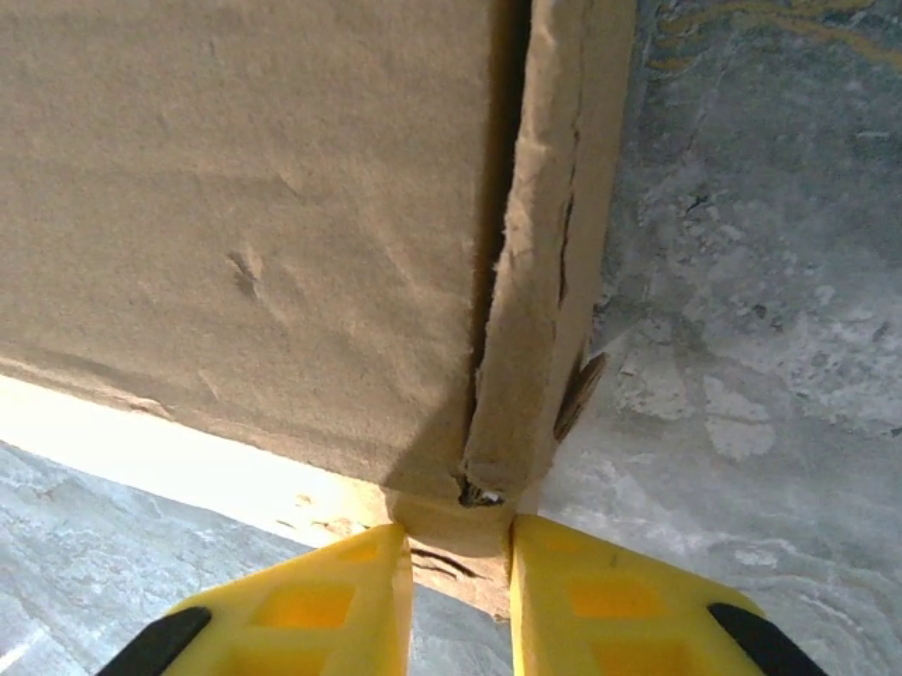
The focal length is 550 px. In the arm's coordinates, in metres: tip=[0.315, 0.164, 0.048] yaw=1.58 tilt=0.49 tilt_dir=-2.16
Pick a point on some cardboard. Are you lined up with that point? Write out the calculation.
Cardboard: pixel (296, 238)
Going straight down, the gripper lands at: (459, 546)
Gap right in the image ≈ -0.023 m
Gap up in the image ≈ 0.052 m
Image right, in the arm's axes = (cos(yaw), sin(yaw)) = (cos(1.58), sin(1.58)) = (-0.009, 1.000)
Image up, in the arm's axes = (-sin(yaw), cos(yaw)) = (-1.000, -0.009)
Move = gap right × image right + gap up × image up = -0.023 × (-0.009, 1.000) + 0.052 × (-1.000, -0.009) = (-0.052, -0.023) m
Goal = tip + move = (0.315, 0.164) + (-0.052, -0.023) = (0.263, 0.141) m
Length of the move = √((-0.052)² + (-0.023)²) = 0.057 m
Lined up (within 0.02 m)? 0.057 ≥ 0.02, so no
